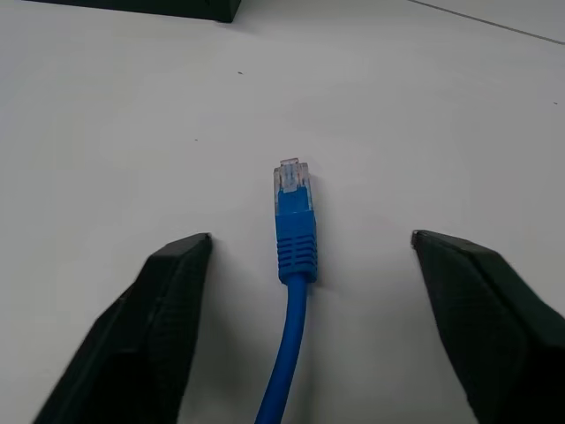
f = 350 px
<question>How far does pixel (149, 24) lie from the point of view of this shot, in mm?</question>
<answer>Close to 174 mm.</answer>
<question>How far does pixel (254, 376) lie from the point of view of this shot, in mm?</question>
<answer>Close to 84 mm.</answer>
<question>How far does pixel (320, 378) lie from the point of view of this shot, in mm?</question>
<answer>Close to 84 mm.</answer>
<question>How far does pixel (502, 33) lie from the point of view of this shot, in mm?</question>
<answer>Close to 174 mm.</answer>
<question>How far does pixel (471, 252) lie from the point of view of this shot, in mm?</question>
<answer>Close to 74 mm.</answer>
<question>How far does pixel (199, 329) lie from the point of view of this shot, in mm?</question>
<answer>Close to 90 mm.</answer>
